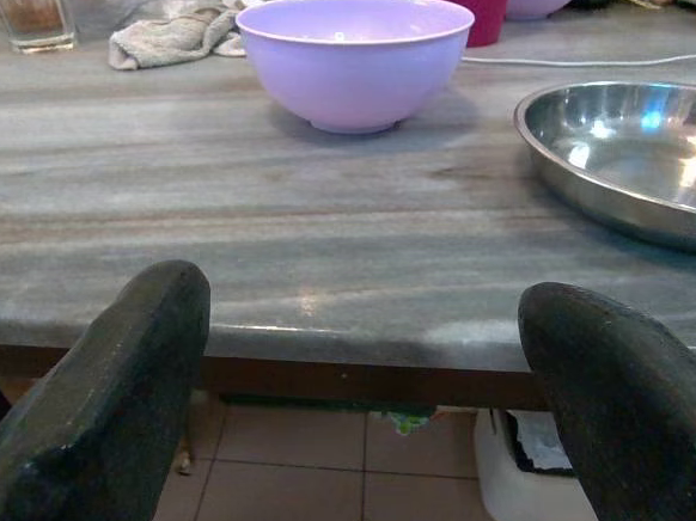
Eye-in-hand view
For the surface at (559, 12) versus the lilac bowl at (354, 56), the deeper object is the surface at (559, 12).
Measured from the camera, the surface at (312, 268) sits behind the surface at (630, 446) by 0.130 m.
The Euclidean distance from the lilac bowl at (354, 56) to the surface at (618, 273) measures 0.153 m.
